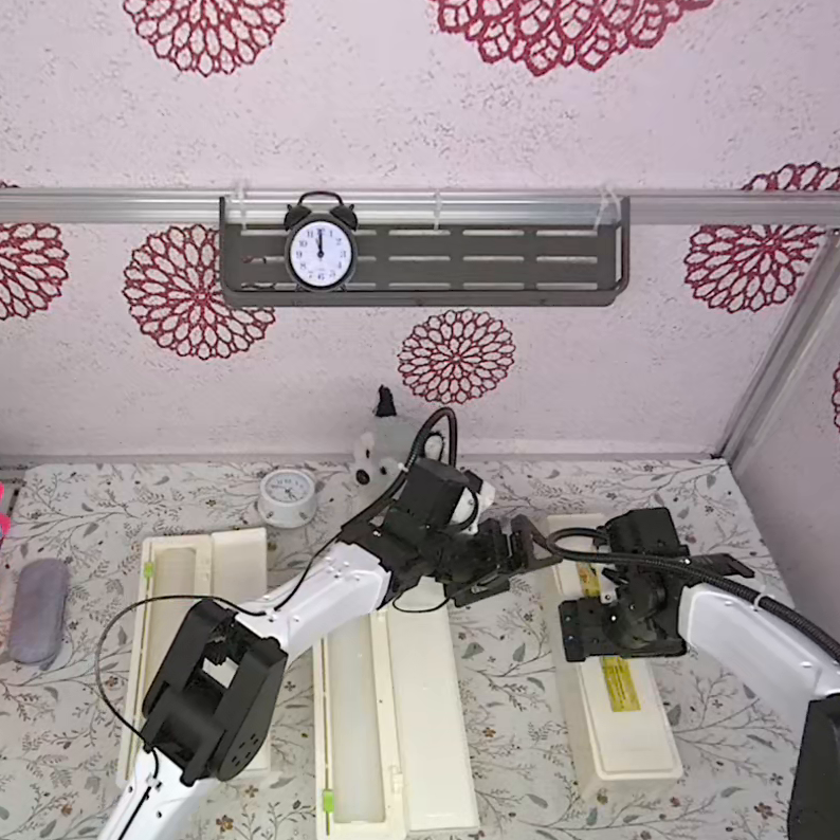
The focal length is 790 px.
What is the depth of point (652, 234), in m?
0.998
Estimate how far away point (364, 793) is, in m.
0.832
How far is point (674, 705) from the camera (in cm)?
97.4
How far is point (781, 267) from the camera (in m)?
1.042
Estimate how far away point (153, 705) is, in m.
0.659
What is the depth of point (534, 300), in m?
0.958
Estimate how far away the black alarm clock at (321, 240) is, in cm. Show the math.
Endpoints: (321, 189), (321, 291)
True size ≈ 12.1 cm
Size in pixels = 291 - 189 = 102 px
Depth = focal length * true size / size in pixels = 790 * 12.1 / 102 = 93.7 cm
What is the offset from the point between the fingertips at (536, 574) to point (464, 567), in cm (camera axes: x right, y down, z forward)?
-10.0, -1.2, -7.1
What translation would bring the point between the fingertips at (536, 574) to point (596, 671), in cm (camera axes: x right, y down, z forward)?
4.8, 10.5, -6.8
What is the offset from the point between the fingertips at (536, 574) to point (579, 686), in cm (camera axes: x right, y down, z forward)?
3.0, 12.2, -6.6
